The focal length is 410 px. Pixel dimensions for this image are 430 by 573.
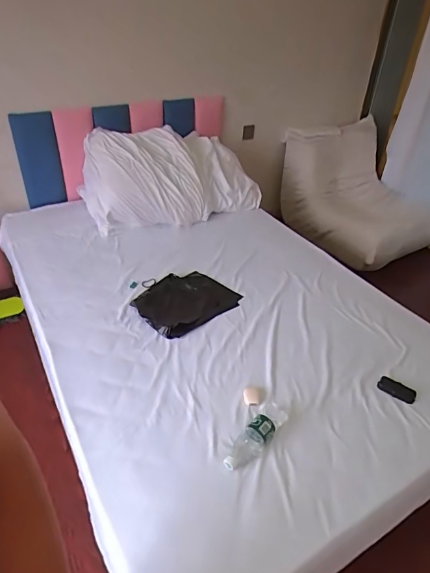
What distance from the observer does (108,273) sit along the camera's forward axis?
185.7cm

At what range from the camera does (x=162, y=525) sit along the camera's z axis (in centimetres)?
96.5

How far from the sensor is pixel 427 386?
4.212 feet

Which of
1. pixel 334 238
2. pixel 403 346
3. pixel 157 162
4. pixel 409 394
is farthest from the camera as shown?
pixel 334 238

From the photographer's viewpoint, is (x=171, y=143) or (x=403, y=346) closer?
(x=403, y=346)

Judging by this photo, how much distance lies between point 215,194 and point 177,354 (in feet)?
4.117

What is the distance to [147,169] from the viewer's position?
6.978ft

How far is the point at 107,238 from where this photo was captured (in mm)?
2124

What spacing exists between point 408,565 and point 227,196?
6.197ft

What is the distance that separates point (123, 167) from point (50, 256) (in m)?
0.577

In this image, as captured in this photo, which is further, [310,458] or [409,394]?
[409,394]

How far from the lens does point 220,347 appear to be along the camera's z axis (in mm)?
1446

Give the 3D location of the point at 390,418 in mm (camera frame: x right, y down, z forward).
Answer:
(522, 393, 1209)

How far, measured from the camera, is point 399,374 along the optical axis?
130.7cm

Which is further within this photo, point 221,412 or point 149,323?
point 149,323

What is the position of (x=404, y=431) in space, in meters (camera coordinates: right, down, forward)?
(0.545, 0.418, 1.171)

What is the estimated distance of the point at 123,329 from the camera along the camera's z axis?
4.885 feet

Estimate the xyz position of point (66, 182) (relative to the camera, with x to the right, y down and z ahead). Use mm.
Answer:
(-833, -585, 2283)

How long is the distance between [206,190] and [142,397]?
4.400ft

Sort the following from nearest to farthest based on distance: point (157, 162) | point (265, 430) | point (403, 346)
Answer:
point (265, 430) < point (403, 346) < point (157, 162)

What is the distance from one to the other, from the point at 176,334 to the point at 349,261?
165.5cm

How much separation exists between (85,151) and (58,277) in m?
0.803

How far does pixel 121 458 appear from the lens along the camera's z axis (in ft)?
3.486
